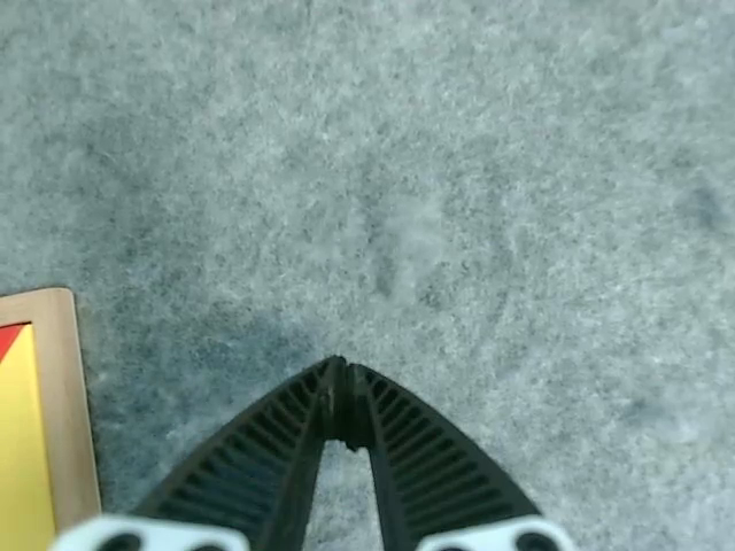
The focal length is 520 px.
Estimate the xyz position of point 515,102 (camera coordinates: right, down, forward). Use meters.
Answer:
(0.041, -0.053, 0.158)

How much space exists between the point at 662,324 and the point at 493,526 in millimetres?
95

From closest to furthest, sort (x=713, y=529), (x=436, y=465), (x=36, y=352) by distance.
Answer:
(x=436, y=465)
(x=713, y=529)
(x=36, y=352)

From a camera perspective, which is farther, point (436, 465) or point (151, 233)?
point (151, 233)

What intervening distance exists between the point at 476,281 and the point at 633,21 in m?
0.090

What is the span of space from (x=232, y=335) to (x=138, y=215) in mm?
53

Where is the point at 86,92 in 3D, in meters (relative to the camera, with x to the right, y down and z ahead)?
(-0.102, -0.064, 0.180)

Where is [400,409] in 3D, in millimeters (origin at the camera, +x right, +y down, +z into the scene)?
(4, 29, 111)

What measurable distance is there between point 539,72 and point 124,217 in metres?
0.141

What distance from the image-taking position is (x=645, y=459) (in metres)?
0.145

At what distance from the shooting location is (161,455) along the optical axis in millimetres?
167

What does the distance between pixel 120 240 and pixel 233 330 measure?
1.99 inches

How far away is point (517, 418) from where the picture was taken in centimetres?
15.1

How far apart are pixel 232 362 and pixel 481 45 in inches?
4.97

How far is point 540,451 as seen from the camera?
0.150 metres

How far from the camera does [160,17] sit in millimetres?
178

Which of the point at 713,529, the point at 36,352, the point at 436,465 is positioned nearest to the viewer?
the point at 436,465

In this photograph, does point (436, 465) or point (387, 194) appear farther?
point (387, 194)

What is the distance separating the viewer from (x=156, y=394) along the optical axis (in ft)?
0.553

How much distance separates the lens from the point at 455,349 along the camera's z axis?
0.155m

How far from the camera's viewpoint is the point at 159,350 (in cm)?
16.9

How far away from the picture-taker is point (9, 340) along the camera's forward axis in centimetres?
16.8
